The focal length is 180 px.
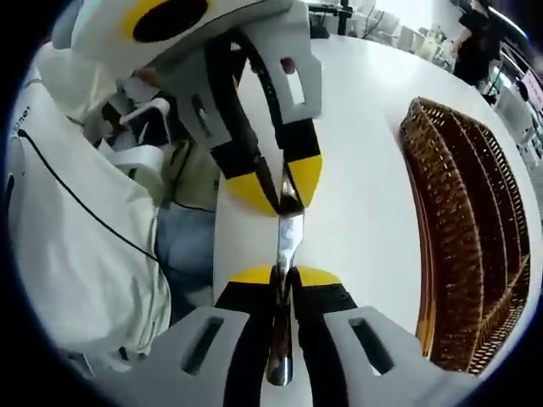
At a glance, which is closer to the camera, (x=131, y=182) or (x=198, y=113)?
(x=198, y=113)

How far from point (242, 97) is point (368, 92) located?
0.626 feet

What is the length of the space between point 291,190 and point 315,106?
0.079 m

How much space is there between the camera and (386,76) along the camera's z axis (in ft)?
0.870

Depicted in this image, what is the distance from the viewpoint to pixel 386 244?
0.419 feet

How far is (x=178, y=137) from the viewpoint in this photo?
0.599 metres

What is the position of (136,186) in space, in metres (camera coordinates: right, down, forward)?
(-0.300, -0.005, 0.284)

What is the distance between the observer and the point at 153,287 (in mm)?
241

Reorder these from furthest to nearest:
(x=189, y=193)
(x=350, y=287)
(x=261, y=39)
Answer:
(x=189, y=193)
(x=350, y=287)
(x=261, y=39)

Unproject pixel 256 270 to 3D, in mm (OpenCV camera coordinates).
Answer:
(-14, 47, 95)

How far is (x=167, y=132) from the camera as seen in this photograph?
0.539 m

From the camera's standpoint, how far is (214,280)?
117 mm

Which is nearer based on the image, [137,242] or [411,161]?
[411,161]

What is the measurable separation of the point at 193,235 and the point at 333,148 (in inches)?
12.42

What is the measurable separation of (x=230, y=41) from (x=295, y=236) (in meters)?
0.140

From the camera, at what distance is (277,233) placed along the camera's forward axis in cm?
13.5

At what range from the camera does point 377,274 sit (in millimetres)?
117

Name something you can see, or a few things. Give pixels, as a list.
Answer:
- wicker tray (475, 246)
